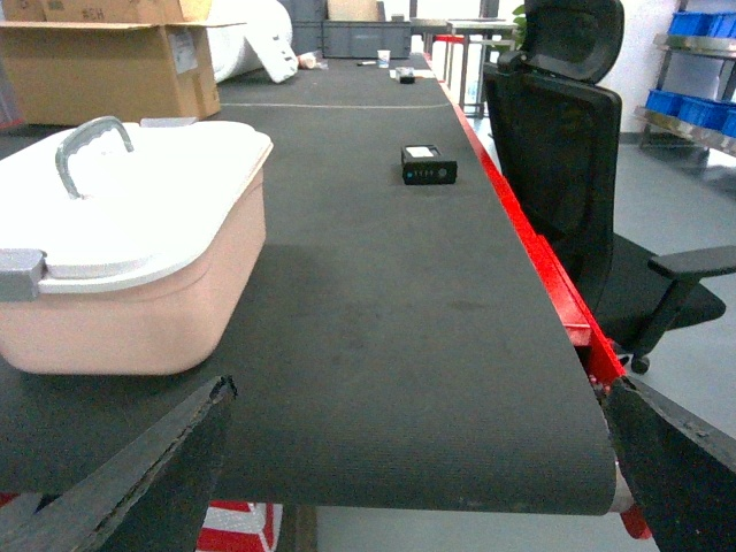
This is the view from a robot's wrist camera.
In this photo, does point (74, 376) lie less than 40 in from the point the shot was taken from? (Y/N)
Y
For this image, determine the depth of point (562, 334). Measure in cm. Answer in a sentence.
The camera is separated from point (562, 334) by 47.1 cm.
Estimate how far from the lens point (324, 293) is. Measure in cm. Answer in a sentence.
Looking through the camera, point (324, 293) is about 53.6 cm away.
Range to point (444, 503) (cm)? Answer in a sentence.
Measured from the camera, point (444, 503) is 35.4 cm away.
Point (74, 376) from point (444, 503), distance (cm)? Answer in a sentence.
The straight-line distance between point (74, 376) and point (444, 503) is 34.4 cm.
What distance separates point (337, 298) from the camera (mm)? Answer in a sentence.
Point (337, 298) lies at roughly 526 mm from the camera.
